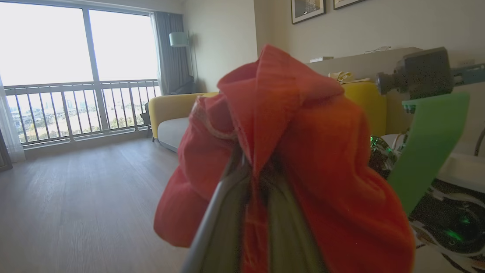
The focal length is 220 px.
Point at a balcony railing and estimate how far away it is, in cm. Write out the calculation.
Position in the image: (66, 110)
Edges: (81, 82), (85, 136)
Size in the image = √((85 - 81)² + (136 - 82)²) = 54 px
Real size ≈ 76.3 cm
Depth = focal length × real size / size in the image = 220 × 76.3 / 54 = 310.9 cm
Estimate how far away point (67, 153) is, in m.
2.772
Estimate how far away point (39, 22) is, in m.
2.648
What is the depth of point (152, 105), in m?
2.700
